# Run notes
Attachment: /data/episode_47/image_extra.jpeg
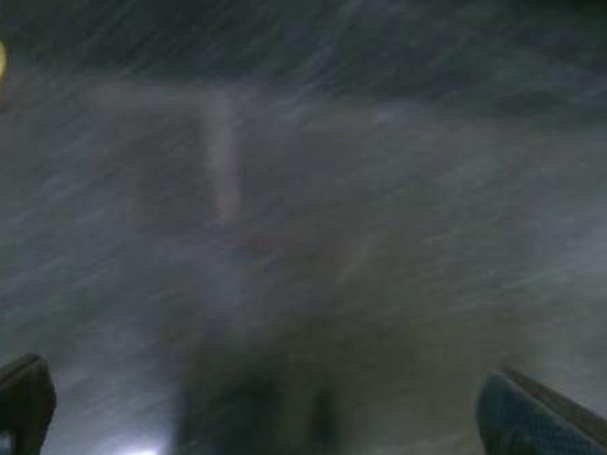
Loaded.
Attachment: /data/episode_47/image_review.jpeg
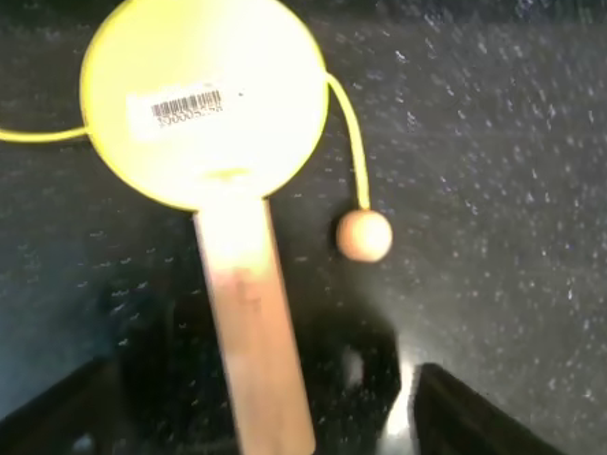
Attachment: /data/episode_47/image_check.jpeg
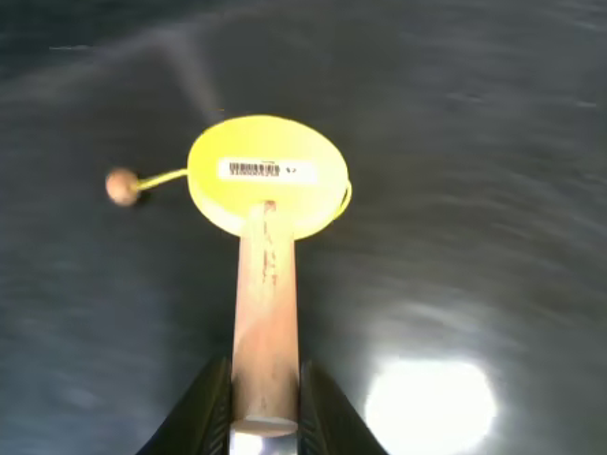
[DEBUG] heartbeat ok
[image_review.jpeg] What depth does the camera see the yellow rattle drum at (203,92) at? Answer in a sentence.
The scene depth at the yellow rattle drum at (203,92) is 3.6in.

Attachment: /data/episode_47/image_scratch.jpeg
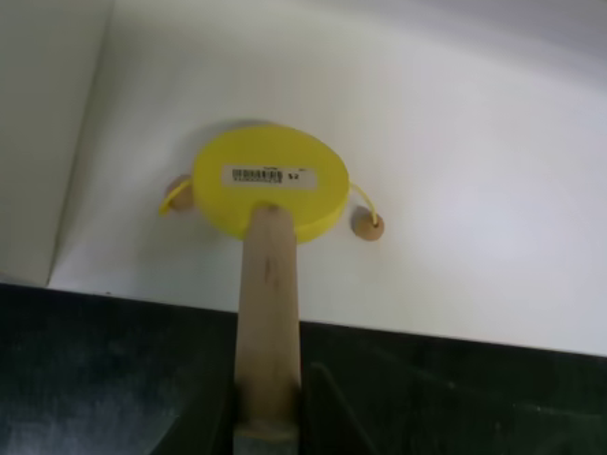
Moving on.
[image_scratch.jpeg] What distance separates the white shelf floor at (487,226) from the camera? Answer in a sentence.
The white shelf floor at (487,226) lies at roughly 8.0in from the camera.

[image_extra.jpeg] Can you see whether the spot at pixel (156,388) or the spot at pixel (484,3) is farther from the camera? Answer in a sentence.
Of the spot at pixel (156,388) and the spot at pixel (484,3), the camera is farther from the spot at pixel (484,3).

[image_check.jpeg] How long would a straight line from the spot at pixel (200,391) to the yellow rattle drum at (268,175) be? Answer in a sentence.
The distance of the spot at pixel (200,391) from the yellow rattle drum at (268,175) is about 2.8in.

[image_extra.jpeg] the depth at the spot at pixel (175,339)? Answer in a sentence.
In camera coordinates, the spot at pixel (175,339) has a depth of 7.7in.

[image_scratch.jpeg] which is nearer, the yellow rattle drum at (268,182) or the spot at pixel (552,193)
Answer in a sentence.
Looking at the yellow rattle drum at (268,182) and the spot at pixel (552,193), the camera sits closer to the yellow rattle drum at (268,182).

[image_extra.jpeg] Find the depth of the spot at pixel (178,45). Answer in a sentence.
The distance between the lens and the spot at pixel (178,45) is 10.0in.

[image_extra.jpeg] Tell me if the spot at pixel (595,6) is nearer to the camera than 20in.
yes

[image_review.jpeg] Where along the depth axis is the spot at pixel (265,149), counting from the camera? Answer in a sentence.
From where the picture was taken, the spot at pixel (265,149) is about 3.7in away.

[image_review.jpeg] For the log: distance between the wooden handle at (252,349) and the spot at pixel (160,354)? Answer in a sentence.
The spot at pixel (160,354) lies at a distance from the wooden handle at (252,349) of about 1.0in.

